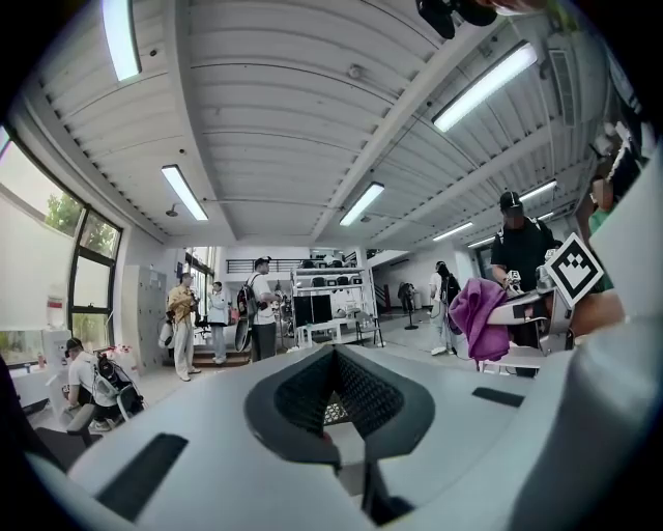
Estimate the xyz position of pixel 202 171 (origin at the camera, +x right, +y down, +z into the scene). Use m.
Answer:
(-1.563, -1.156, 1.397)

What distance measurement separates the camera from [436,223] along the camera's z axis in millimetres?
4009

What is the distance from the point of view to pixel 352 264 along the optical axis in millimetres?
4265

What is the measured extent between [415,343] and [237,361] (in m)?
3.730

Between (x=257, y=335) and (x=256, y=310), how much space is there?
0.337 meters

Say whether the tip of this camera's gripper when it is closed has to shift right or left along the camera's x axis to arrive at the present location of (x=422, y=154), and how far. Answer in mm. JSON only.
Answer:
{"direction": "right", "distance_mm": 1281}

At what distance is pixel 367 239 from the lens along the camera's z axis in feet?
15.963

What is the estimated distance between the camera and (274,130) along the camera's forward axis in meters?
1.328

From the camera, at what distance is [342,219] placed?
2854mm

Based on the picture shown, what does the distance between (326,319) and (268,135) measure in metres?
2.864

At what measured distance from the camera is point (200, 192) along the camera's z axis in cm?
194.8

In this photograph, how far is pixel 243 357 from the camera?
8.930ft

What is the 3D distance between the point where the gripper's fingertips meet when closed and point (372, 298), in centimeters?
432.7

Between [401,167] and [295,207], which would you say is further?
[295,207]

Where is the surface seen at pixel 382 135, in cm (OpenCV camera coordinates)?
(56.1, -144.4, 137.0)

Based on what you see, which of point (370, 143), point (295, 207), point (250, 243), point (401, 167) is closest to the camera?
point (370, 143)

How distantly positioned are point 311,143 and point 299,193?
98.8cm

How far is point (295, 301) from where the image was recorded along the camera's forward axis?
2.378 m

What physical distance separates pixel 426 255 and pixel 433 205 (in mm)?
3147

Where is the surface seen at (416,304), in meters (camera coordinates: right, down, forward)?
(3.219, 1.416, 5.389)

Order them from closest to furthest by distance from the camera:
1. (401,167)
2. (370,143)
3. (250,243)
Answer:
(370,143) → (401,167) → (250,243)

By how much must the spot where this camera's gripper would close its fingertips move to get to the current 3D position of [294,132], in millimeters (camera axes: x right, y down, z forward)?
(-418, -1555, 1290)

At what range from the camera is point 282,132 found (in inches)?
54.11

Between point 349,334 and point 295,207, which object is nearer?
point 295,207

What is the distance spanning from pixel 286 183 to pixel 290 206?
657mm

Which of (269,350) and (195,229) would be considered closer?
(269,350)

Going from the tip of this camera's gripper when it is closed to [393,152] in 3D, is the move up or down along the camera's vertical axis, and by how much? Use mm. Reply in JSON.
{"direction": "up", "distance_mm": 1615}
